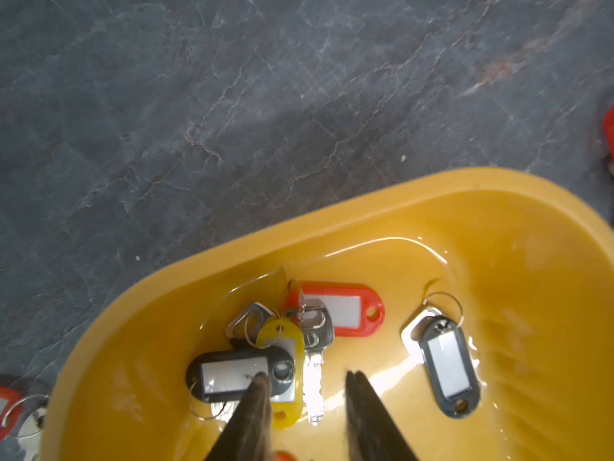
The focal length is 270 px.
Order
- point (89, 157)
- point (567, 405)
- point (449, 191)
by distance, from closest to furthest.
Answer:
point (449, 191), point (567, 405), point (89, 157)

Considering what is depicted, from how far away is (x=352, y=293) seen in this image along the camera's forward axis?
0.128m

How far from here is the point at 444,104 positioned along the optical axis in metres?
0.136

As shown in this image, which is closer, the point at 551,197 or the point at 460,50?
the point at 551,197

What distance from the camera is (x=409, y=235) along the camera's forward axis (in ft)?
0.430

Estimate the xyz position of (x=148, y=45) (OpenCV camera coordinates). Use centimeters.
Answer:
(-7.4, -8.1, 12.6)

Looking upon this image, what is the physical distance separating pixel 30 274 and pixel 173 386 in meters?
0.084

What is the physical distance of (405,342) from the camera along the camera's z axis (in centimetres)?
13.3

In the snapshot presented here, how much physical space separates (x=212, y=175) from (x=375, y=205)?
89mm

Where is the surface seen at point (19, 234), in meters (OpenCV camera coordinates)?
(-0.132, 0.002, 0.124)

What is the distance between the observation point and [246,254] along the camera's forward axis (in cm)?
6.9

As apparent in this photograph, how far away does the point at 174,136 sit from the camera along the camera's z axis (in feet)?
0.419

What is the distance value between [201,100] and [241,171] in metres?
0.036

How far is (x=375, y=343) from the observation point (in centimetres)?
13.3

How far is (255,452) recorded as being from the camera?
2.81 inches

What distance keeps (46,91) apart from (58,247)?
0.220ft

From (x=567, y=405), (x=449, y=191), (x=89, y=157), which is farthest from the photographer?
(x=89, y=157)

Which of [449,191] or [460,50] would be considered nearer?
[449,191]

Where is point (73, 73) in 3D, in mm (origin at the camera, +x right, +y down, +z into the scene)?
(-107, -68, 124)

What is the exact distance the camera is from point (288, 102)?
5.15 inches

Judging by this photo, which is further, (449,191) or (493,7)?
(493,7)

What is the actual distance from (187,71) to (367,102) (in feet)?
0.287

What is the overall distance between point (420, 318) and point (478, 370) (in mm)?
39
